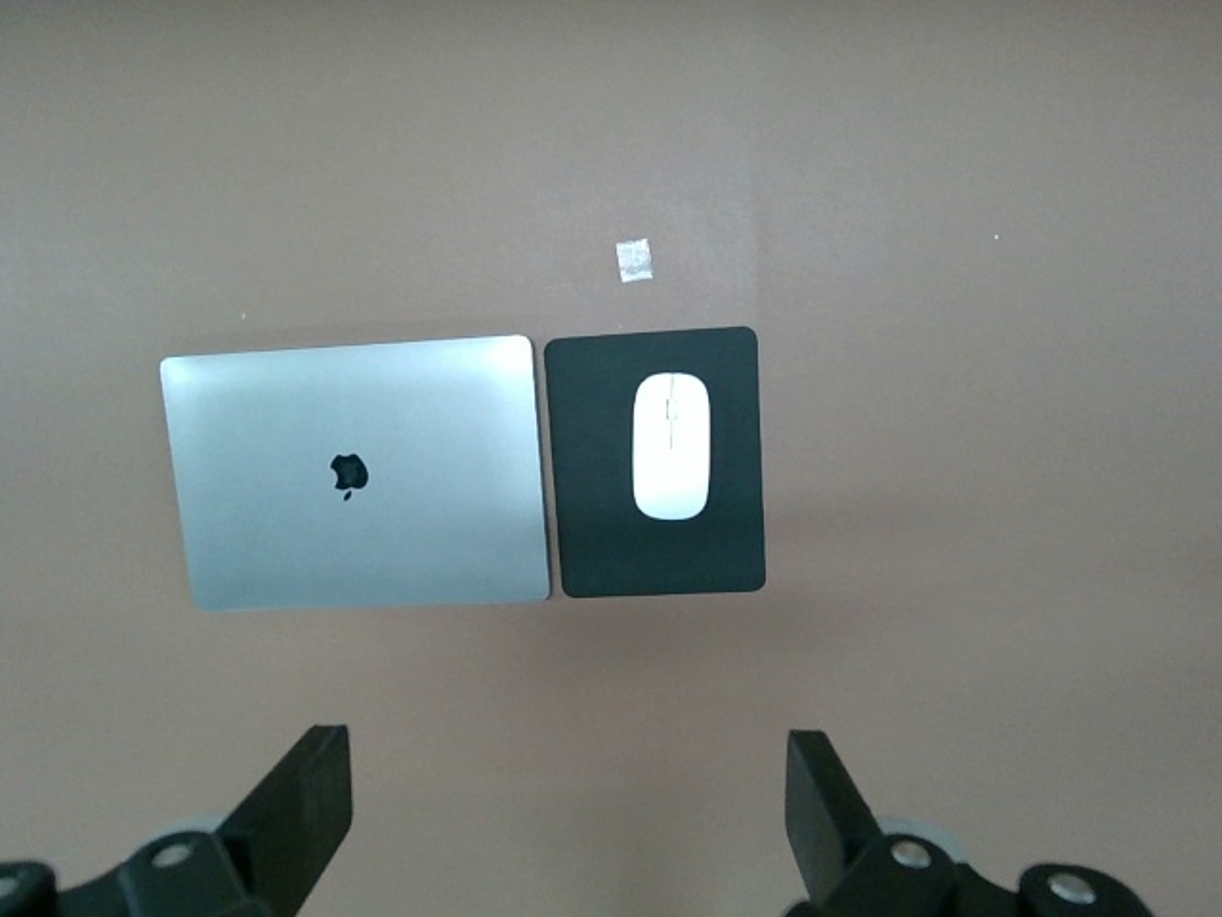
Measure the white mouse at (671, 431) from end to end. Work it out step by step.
Real size ~ 11.4 cm
Edge pixels: (671, 373), (671, 520)
Size in the image = 520 - 373 = 147 px
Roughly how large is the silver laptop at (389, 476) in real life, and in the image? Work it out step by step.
Real size ~ 30.3 cm
Edge pixels: (177, 489), (541, 467)
Size in the image = sqrt((541 - 177)**2 + (489 - 467)**2) = 365 px
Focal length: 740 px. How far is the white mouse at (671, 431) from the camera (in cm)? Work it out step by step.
Depth = focal length * real size / size in the image = 740 * 11.4 / 147 = 57.4 cm
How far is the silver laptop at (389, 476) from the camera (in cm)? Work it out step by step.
Depth = focal length * real size / size in the image = 740 * 30.3 / 365 = 61.4 cm
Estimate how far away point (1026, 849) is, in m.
0.60
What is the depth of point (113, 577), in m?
0.63
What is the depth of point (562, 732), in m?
0.62
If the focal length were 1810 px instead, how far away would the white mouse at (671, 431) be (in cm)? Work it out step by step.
Depth = focal length * real size / size in the image = 1810 * 11.4 / 147 = 140.4 cm
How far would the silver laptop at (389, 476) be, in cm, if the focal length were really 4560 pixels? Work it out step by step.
Depth = focal length * real size / size in the image = 4560 * 30.3 / 365 = 378.5 cm
